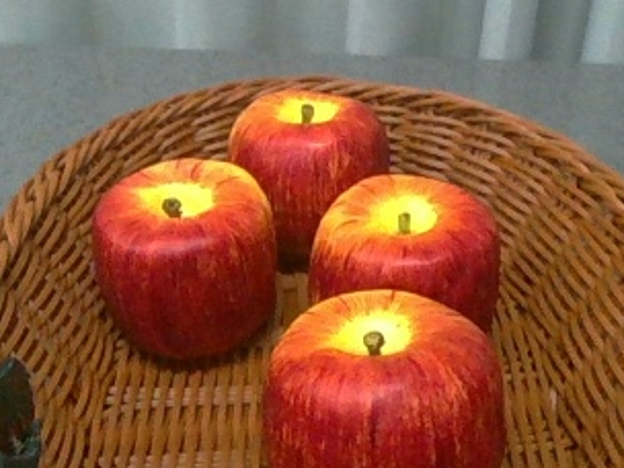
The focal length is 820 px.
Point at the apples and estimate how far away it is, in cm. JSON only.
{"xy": [386, 409], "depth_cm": 21.2}
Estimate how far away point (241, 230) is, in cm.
28.3
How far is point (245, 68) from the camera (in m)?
0.619
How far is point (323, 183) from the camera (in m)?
0.326
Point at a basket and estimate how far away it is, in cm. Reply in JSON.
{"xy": [618, 313], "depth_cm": 28.4}
